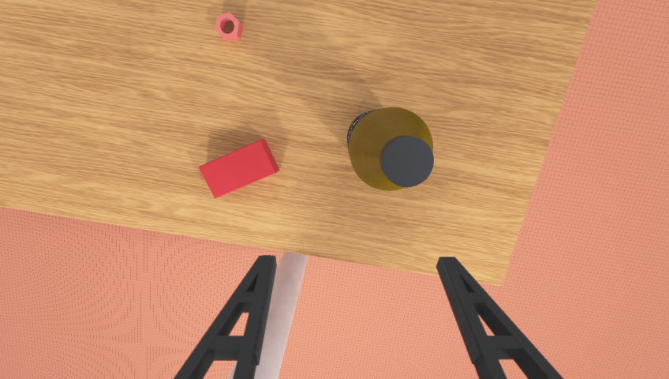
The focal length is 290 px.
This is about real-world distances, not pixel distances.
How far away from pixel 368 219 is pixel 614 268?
51.96 inches

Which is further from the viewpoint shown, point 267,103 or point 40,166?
point 40,166

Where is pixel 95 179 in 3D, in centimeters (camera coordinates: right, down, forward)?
(-32.4, -1.3, 39.6)

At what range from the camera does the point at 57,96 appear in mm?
371

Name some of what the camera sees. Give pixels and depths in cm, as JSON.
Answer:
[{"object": "bottle", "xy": [397, 155], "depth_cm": 17.0}, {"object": "block", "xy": [239, 168], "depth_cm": 36.4}, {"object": "nut", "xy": [222, 24], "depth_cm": 33.8}]

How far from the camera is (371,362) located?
1286mm

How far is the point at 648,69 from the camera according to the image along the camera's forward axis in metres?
0.973

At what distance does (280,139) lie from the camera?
0.376m

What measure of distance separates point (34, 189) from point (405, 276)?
1.104 metres

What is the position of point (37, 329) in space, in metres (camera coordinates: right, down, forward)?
(-1.311, 0.618, 1.293)

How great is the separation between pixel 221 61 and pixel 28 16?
0.234m

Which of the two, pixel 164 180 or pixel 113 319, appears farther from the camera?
pixel 113 319

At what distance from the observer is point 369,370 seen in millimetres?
1296

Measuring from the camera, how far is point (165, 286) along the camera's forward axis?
1222 millimetres

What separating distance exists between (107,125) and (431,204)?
0.434 metres

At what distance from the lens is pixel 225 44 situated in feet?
1.152

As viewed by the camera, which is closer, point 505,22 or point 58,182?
point 505,22

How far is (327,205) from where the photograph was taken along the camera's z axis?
0.396 meters
